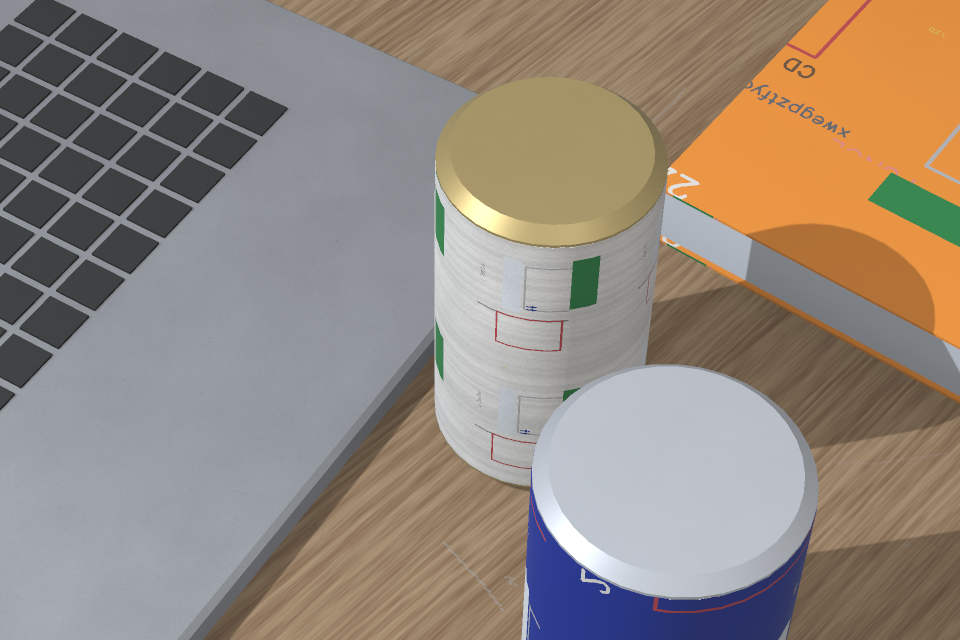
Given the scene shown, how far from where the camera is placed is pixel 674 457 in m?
0.568

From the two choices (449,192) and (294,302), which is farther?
(294,302)

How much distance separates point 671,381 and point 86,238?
0.246 meters

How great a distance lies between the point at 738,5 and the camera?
842mm

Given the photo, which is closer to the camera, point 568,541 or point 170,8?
point 568,541

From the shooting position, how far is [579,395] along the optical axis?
0.581m

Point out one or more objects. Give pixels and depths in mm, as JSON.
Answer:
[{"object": "can", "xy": [539, 259], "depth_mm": 608}]

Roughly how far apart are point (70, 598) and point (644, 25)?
322mm

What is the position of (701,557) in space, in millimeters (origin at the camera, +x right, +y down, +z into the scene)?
(55, 59, 548)

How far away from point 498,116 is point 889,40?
0.221 m

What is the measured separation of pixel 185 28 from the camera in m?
0.811

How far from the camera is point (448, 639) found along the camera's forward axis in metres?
0.660

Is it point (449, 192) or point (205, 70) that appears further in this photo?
point (205, 70)

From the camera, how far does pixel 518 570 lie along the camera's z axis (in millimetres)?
676

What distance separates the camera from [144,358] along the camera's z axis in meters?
0.711

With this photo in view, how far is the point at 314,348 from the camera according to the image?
0.715 meters

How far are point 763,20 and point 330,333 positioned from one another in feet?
0.749

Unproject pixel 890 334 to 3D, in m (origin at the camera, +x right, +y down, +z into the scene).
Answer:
(0.134, 0.005, 0.723)
